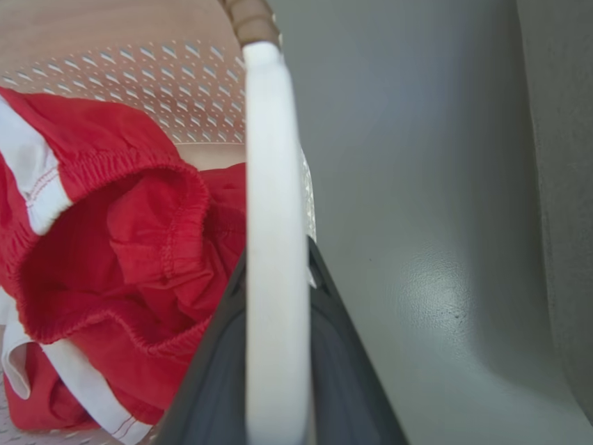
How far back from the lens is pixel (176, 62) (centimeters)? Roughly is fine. 15 centimeters
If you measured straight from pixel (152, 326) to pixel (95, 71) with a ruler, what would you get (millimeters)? 137 millimeters
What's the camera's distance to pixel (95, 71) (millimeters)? 172 millimeters
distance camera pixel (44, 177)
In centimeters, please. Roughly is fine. 12 centimeters
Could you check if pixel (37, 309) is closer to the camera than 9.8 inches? yep
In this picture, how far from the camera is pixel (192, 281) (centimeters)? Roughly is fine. 15 centimeters
